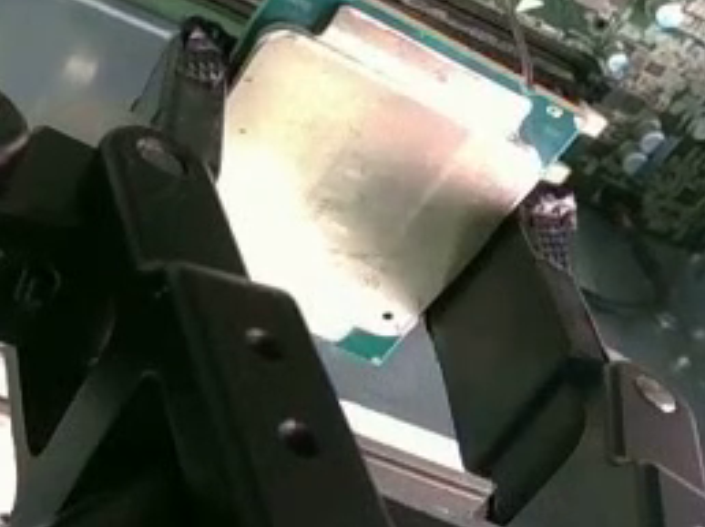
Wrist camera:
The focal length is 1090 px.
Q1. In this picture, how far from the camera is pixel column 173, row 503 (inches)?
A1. 3.2 inches

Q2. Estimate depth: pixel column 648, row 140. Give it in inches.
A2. 13.8 inches

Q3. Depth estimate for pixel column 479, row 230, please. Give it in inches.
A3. 6.1 inches

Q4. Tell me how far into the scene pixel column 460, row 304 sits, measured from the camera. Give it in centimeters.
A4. 15.8 centimeters

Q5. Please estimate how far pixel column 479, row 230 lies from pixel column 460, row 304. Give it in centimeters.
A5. 1.1 centimeters

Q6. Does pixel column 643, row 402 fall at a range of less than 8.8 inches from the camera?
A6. yes

